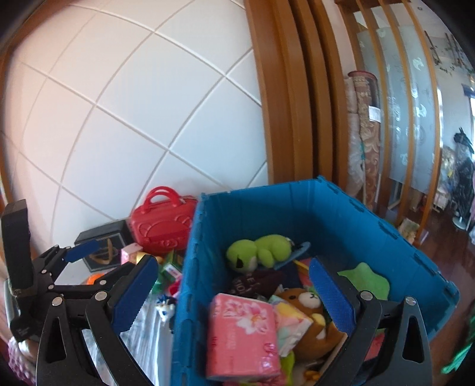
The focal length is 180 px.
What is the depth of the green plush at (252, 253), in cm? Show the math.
True size: about 20.0 cm
Edge pixels: (227, 259), (292, 246)
Size in the image = sqrt((292 - 227)^2 + (259 - 246)^2) = 66 px
Distance = focal length * true size / size in the image = 180 * 20.0 / 66 = 54.5 cm
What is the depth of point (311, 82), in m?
0.656
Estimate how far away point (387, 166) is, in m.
0.954
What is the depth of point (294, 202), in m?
0.583
